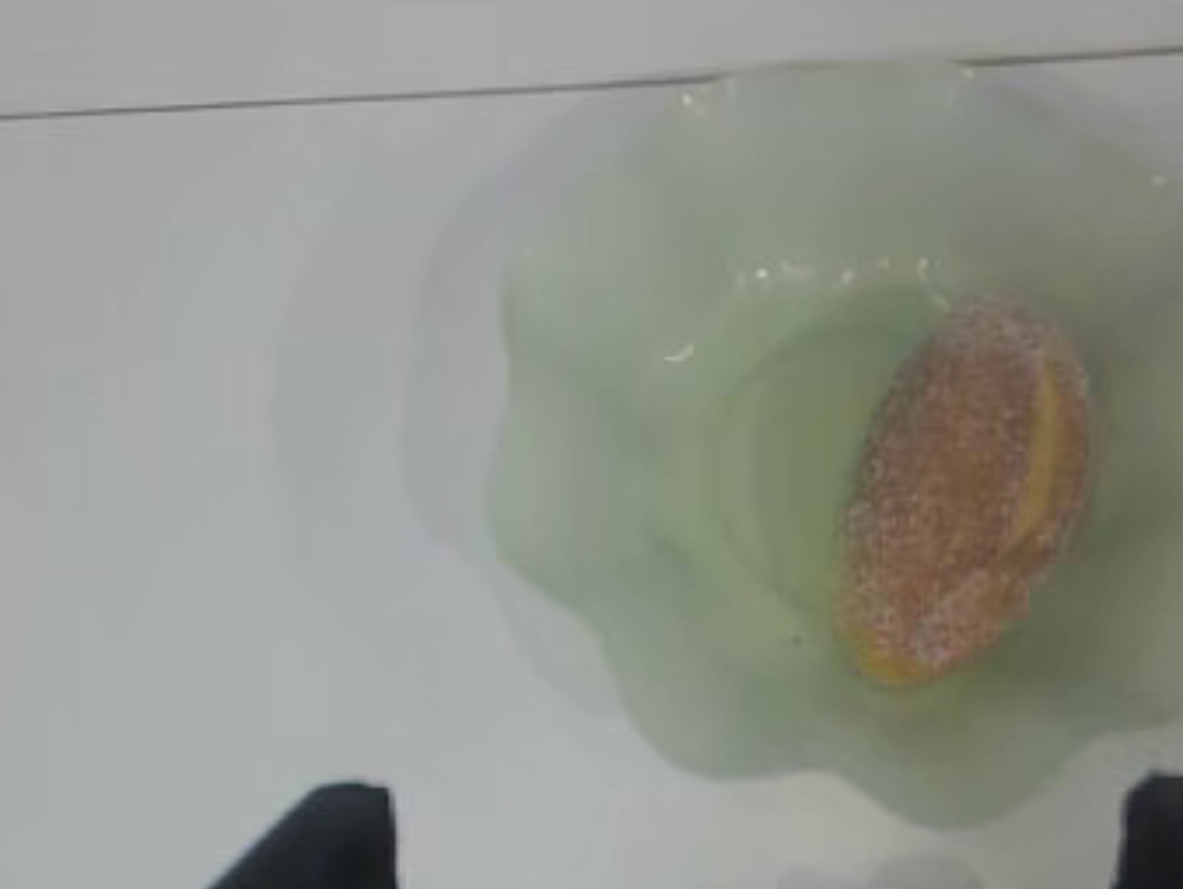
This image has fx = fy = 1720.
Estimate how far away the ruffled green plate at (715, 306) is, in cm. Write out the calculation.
True size ≈ 20.4 cm
Edges: (814, 764), (965, 70)
Size in pixels = √((965 − 814)² + (764 − 70)²) = 710 px
Distance = focal length × true size ÷ size in pixels = 1720 × 20.4 ÷ 710 = 49.4 cm
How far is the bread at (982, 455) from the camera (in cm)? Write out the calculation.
True size ≈ 11.0 cm
Edges: (871, 677), (1048, 324)
Size in pixels = √((1048 − 871)² + (677 − 324)²) = 395 px
Distance = focal length × true size ÷ size in pixels = 1720 × 11.0 ÷ 395 = 47.9 cm
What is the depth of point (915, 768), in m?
0.445
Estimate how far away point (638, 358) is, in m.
0.505
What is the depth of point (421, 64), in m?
0.550
